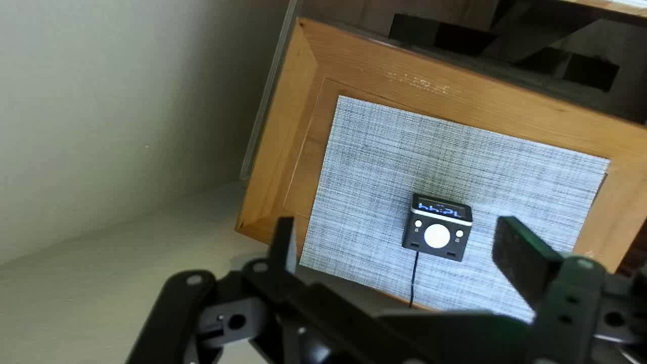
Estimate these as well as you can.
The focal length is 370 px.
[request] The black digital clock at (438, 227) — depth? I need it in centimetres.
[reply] about 58.3 centimetres
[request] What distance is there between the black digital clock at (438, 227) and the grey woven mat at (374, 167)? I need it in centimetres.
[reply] about 15.4 centimetres
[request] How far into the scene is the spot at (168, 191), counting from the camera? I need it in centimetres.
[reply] about 92.1 centimetres
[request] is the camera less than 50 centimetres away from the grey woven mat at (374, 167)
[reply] no
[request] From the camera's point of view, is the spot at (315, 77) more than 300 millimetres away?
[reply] yes
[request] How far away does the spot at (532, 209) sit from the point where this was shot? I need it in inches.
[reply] about 24.0 inches
